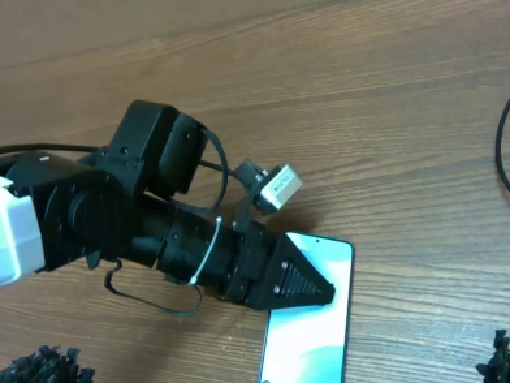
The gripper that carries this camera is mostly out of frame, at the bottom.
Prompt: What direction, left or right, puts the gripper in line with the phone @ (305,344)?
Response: Right.

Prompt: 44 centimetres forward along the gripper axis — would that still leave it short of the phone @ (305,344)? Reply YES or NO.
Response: NO.

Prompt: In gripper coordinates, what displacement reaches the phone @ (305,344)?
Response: Right: 1.9 centimetres, down: 19.6 centimetres, forward: 23.4 centimetres.

